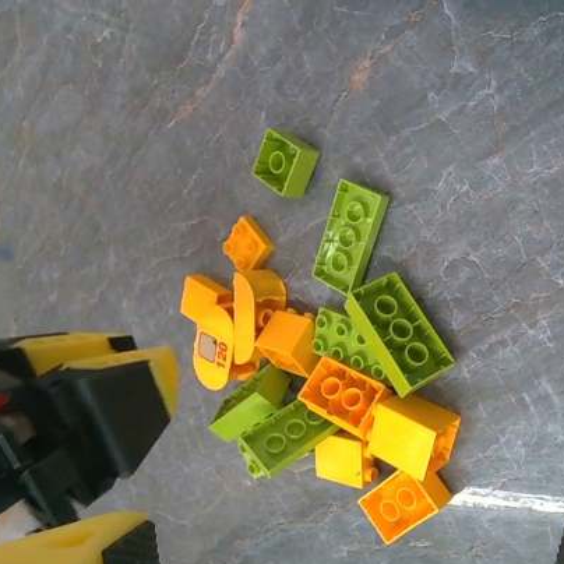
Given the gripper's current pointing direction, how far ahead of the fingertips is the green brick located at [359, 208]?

10.1in

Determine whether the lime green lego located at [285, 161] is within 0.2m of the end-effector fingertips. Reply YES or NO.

NO

